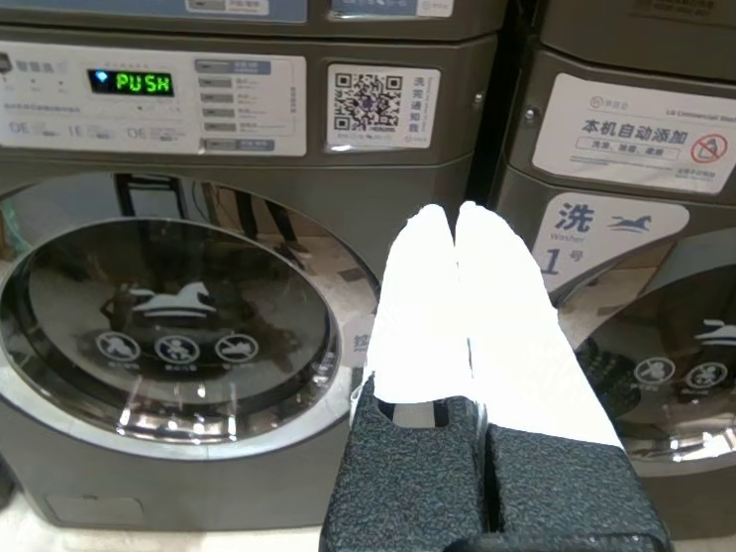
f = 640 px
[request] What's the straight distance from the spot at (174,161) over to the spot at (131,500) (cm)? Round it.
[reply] 76 centimetres
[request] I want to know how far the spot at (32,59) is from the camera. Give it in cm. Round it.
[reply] 55 centimetres
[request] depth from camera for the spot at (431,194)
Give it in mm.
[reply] 691 millimetres
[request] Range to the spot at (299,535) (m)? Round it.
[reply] 1.27 metres
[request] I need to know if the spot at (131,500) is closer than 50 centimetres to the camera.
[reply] no
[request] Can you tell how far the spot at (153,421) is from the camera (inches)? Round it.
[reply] 38 inches
